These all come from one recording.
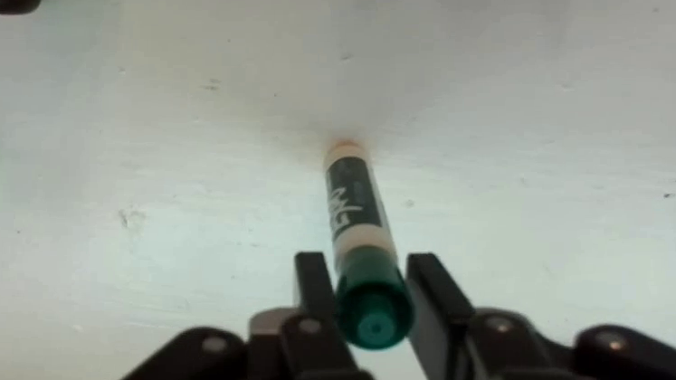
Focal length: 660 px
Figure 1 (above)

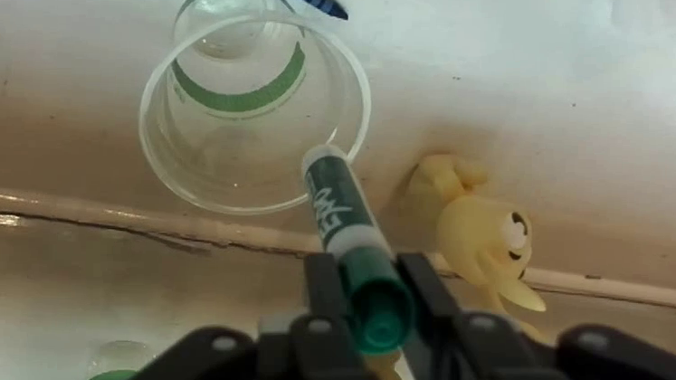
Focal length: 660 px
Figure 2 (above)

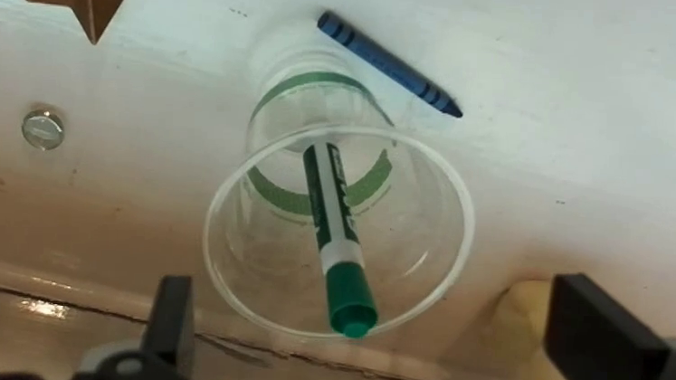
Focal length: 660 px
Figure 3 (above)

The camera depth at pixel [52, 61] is 0.292 m.
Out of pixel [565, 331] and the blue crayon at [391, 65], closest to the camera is pixel [565, 331].
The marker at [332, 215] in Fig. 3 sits 0.253 m from the camera.
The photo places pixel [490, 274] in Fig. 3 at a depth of 0.401 m.
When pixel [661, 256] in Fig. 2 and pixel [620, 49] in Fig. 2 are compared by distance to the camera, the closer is pixel [620, 49] in Fig. 2.
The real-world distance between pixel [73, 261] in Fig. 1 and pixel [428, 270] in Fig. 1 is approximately 0.168 m.
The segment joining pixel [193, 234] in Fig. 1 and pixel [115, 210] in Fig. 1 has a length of 0.033 m.
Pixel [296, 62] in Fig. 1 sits 0.243 m from the camera.
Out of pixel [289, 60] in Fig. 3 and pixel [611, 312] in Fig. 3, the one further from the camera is pixel [289, 60] in Fig. 3.
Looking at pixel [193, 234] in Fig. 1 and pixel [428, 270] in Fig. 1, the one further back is pixel [193, 234] in Fig. 1.
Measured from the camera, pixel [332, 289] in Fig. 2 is 0.146 m away.
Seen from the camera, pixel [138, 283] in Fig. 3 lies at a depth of 0.373 m.
